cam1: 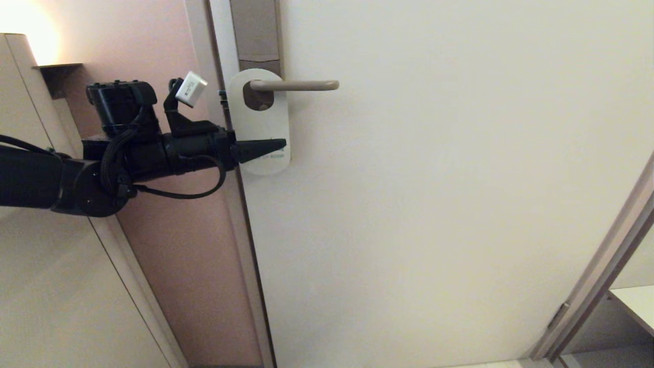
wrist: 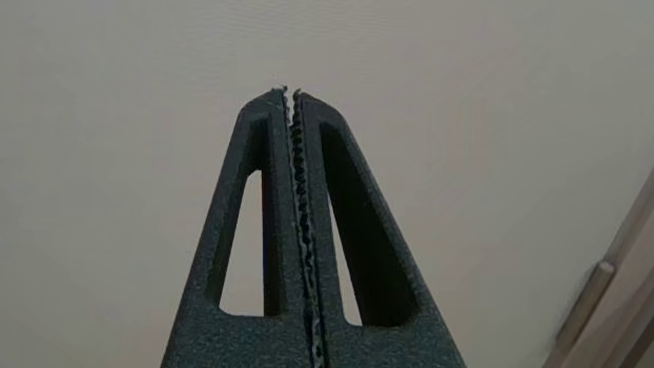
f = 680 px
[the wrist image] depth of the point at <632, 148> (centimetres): 62.4
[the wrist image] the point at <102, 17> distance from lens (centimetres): 47.8
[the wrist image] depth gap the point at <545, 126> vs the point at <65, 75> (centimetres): 9.4
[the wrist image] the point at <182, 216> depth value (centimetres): 61.0
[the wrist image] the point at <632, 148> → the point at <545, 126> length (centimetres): 8.5
